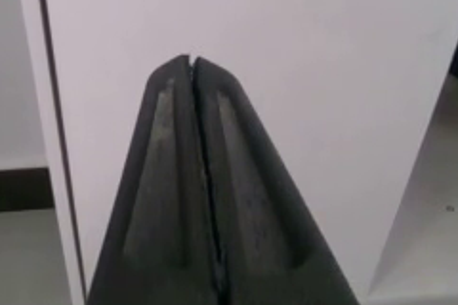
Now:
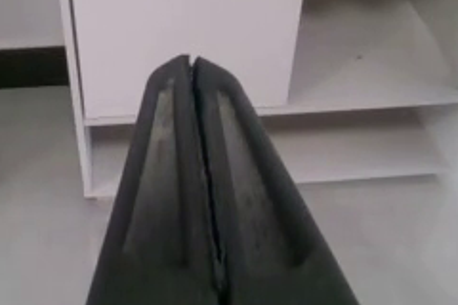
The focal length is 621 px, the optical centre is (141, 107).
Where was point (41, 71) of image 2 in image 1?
[28, 193]
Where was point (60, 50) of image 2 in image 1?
[46, 170]
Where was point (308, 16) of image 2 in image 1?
hidden
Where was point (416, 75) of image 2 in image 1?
out of view
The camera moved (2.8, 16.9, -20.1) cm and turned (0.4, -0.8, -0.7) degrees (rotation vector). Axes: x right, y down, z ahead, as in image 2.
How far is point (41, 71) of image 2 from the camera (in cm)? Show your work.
Same point in image 1: (28, 193)
Lens distortion: small
Without the rotation = (28, 193) rotated by (-0.4, 0.8, 0.7) degrees = (36, 196)
Shift in y = 196 − 71 = 125 px
Pixels from centre = 196 − 107 = 89 px
Depth = (focal length × move down − pixels from centre × move ahead) / shift = (621 × 16.9 − 89 × (-20.1)) / 125 = (10494.9 − (-1788.9)) / 125 = 12283.8 / 125 = 98.3 cm
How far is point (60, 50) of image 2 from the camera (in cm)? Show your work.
Same point in image 1: (46, 170)
Lens distortion: small
Without the rotation = (46, 170) rotated by (-0.4, 0.8, 0.7) degrees = (54, 173)
Shift in y = 173 − 50 = 123 px
Pixels from centre = 173 − 107 = 66 px
Depth = (focal length × move down − pixels from centre × move ahead) / shift = (621 × 16.9 − 66 × (-20.1)) / 123 = (10494.9 − (-1326.6)) / 123 = 11821.5 / 123 = 96.1 cm
